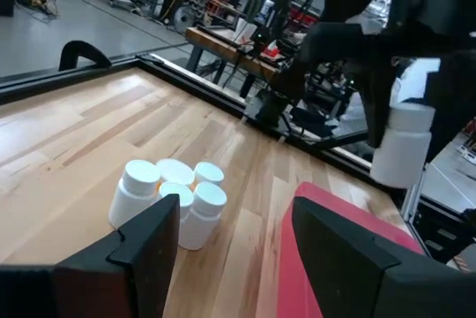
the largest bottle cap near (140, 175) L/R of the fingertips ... left
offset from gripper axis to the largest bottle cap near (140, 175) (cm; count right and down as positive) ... (-8.2, 5.2)
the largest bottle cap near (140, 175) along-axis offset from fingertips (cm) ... 15.9
